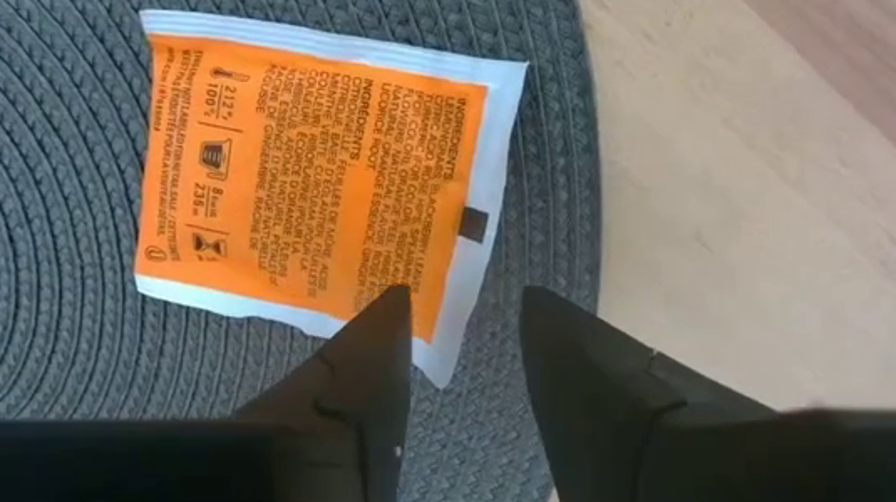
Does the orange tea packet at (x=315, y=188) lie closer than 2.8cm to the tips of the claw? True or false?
False.
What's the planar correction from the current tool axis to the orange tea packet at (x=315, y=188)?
Left: 3.2cm and up: 2.1cm.
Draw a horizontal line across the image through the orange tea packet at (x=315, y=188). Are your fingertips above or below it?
Below.
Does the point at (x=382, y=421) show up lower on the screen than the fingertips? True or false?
True.
